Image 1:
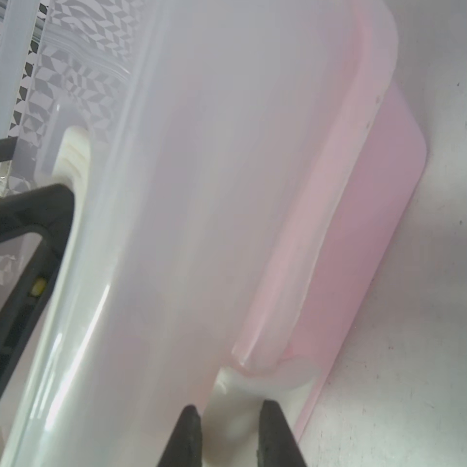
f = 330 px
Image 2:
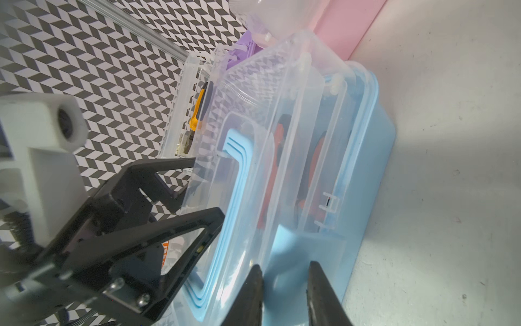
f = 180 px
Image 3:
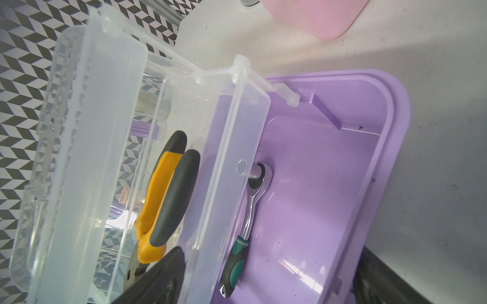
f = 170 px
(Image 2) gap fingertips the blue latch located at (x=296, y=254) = 0.02 meters.
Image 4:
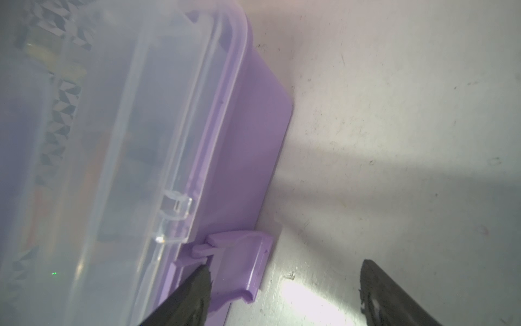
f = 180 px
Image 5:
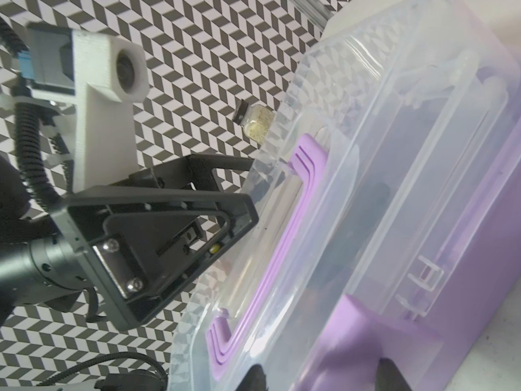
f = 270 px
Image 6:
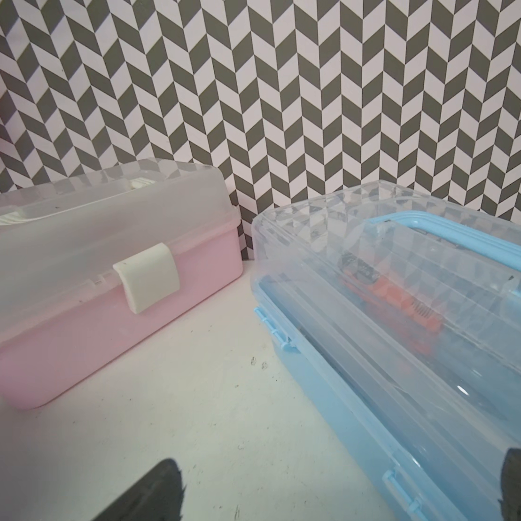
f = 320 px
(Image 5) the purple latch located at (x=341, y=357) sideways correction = Right 0.01 meters.
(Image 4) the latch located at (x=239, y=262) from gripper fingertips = 0.03 meters.
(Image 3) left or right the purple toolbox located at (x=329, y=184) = Right.
